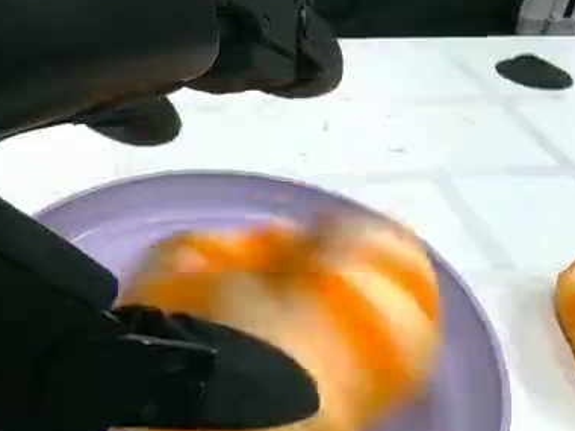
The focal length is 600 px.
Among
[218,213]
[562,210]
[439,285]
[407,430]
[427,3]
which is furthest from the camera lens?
[427,3]

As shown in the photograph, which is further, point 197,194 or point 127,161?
point 127,161

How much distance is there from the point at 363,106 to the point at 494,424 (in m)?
0.278

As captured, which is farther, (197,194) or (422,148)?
(422,148)

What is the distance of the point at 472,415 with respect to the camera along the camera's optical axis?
0.668 feet

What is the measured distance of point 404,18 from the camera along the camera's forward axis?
73.3 centimetres

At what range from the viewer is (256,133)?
388mm

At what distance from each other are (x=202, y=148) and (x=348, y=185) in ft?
0.302

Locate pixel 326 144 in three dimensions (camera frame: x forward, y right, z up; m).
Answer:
(0.384, 0.024, 0.045)

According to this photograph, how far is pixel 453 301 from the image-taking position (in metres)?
0.241

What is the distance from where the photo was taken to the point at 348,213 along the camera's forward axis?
0.277m

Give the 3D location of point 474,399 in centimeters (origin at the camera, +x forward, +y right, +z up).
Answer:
(20.8, 6.3, -6.3)

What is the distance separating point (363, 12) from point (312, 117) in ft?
1.189

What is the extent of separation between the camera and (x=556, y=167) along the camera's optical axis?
0.386 metres

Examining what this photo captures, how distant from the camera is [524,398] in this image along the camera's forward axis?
236 mm

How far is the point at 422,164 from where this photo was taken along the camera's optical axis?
375 millimetres

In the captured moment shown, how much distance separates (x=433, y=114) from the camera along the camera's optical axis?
431 mm

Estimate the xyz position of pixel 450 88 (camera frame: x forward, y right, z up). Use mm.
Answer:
(470, 123, 97)

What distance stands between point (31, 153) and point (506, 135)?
30.7 centimetres

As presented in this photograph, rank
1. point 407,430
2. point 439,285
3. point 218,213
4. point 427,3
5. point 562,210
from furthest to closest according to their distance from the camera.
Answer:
point 427,3, point 562,210, point 218,213, point 439,285, point 407,430

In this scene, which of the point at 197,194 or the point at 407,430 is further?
the point at 197,194

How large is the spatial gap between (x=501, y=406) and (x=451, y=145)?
22.9 centimetres

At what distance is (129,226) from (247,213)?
56 mm
